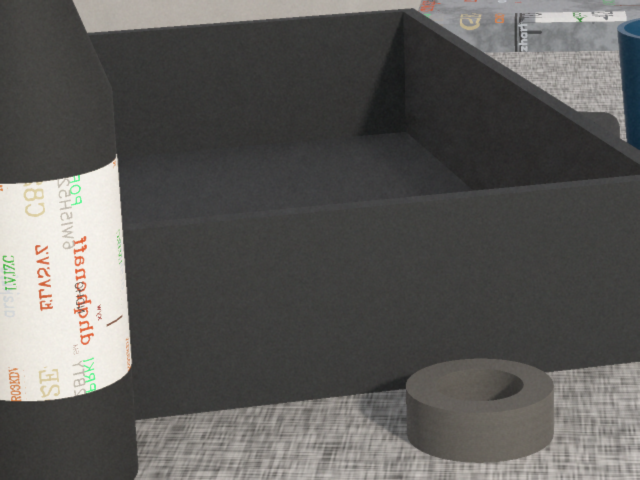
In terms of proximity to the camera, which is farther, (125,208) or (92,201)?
(125,208)

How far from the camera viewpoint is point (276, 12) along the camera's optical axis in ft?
11.54

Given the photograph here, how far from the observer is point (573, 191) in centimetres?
73.2

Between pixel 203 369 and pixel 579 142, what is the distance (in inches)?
8.33

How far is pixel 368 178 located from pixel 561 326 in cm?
29.8

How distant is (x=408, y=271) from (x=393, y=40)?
404 mm

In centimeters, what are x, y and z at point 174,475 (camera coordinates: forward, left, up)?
(66.9, 5.1, -8.3)

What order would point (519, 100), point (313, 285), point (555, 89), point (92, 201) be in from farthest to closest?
point (555, 89)
point (519, 100)
point (313, 285)
point (92, 201)

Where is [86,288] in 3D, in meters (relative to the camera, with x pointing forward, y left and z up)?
(0.630, 0.077, -0.016)

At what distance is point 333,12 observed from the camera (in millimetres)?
3519

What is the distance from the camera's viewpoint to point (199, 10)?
3512 millimetres

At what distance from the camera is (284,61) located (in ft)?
3.60

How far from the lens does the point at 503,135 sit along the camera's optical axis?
936 millimetres

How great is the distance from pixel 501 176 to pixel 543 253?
213mm

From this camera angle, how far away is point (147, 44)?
3.538 feet

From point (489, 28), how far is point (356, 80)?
987mm

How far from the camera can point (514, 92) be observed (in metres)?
0.91

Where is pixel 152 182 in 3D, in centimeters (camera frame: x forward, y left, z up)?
(103.8, 9.1, 3.1)

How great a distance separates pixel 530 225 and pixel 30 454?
216mm

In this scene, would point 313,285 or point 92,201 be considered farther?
point 313,285

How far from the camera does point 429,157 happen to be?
106.7 centimetres

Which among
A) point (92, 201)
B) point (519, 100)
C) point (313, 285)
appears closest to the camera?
point (92, 201)

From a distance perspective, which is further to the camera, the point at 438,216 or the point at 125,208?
the point at 125,208
